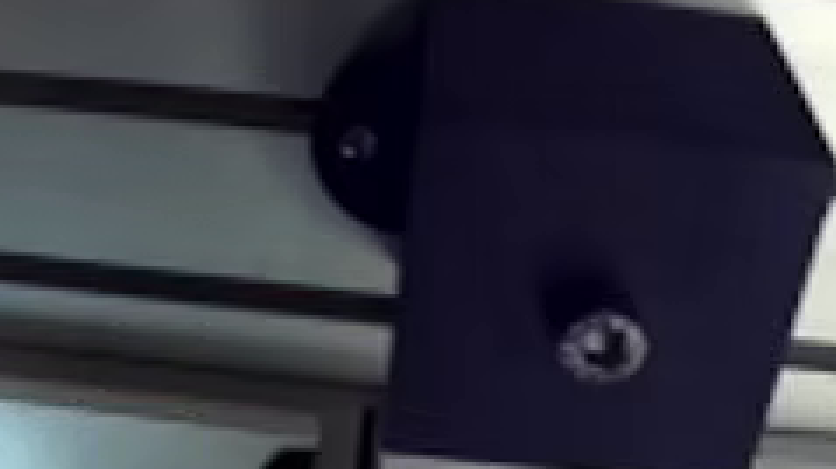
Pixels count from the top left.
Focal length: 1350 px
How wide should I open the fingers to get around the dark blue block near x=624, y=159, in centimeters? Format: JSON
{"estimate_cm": 7.3}
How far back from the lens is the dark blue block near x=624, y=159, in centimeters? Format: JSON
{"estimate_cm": 22.9}
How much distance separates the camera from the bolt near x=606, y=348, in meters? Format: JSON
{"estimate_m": 0.246}
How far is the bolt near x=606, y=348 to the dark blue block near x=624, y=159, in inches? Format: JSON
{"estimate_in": 1.5}
